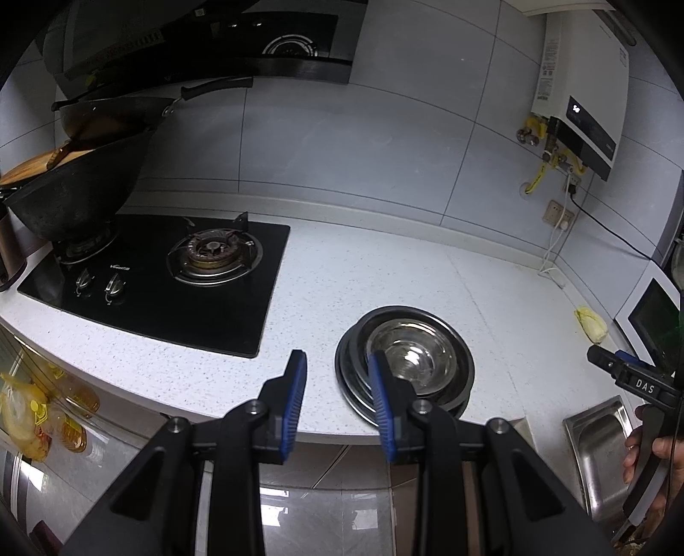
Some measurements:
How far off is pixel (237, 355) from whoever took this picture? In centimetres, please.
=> 33.9
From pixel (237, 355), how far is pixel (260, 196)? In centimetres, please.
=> 48.4
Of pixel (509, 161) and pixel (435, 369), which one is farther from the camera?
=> pixel (509, 161)
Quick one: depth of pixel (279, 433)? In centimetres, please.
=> 6.9
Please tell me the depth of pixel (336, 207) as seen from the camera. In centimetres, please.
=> 68.7
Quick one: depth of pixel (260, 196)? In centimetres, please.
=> 67.0
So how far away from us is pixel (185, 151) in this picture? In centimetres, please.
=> 56.5
